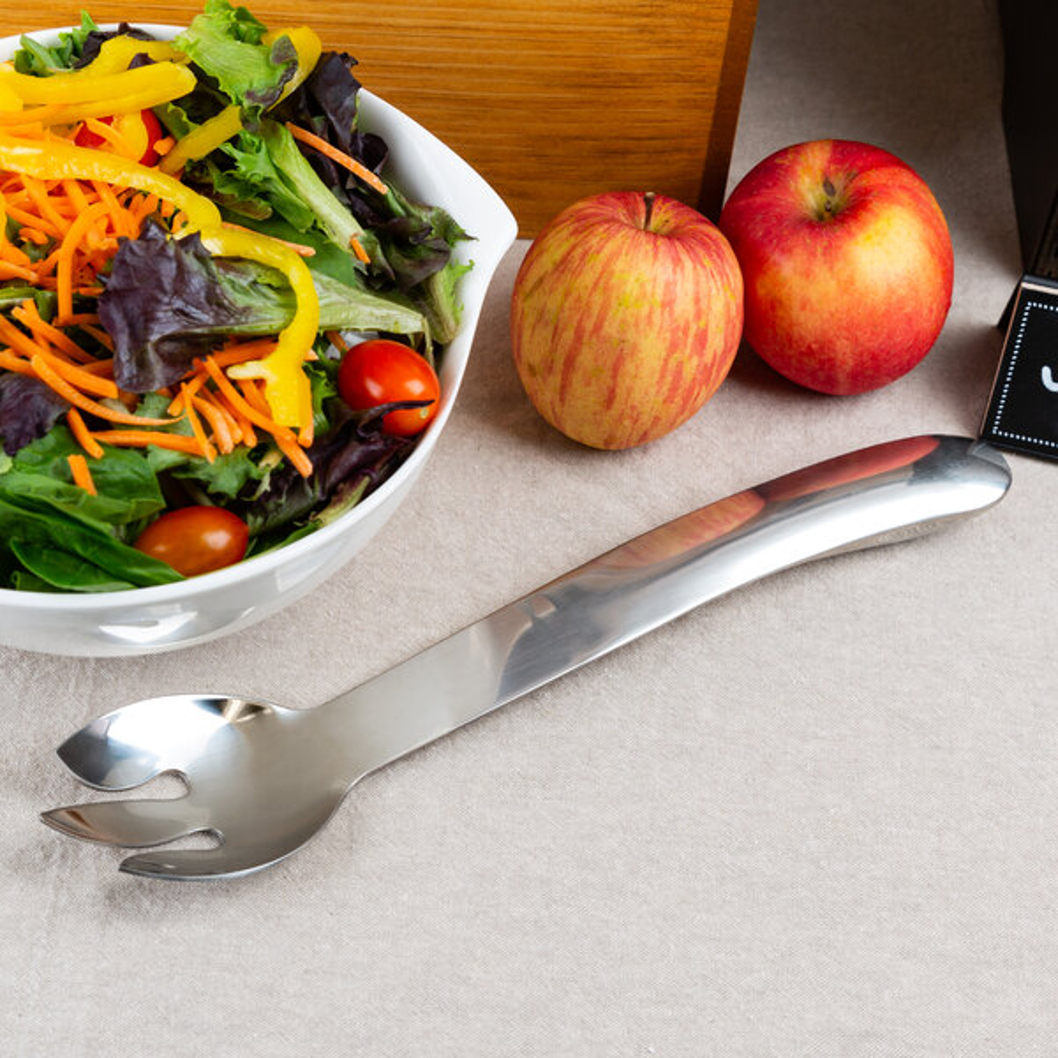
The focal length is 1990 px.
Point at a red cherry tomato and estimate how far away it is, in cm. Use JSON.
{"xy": [196, 540], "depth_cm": 56.0}
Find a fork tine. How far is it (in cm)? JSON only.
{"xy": [201, 863], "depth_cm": 55.6}
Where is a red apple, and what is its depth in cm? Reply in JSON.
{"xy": [840, 263], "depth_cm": 66.5}
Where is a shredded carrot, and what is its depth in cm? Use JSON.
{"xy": [80, 397], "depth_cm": 55.4}
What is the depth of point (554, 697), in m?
0.612
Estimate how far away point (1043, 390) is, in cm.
68.2
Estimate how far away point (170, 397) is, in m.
0.569
